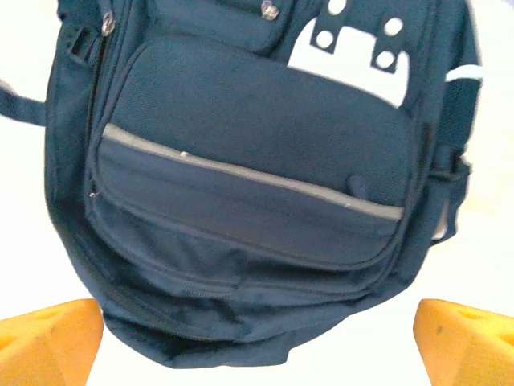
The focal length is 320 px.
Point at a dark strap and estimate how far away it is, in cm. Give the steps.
Position in the image: (26, 110)
Opposite edges: (17, 120), (25, 98)
Apparent size = √((25 − 17)² + (120 − 98)²) = 23 px
Physical size ≈ 2.0 cm
Depth = focal length × physical size / apparent size = 320 × 2.0 / 23 = 27.8 cm
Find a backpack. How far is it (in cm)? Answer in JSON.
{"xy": [245, 196], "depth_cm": 23.0}
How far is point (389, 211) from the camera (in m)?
0.24
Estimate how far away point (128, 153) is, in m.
0.23
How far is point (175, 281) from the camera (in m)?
0.23
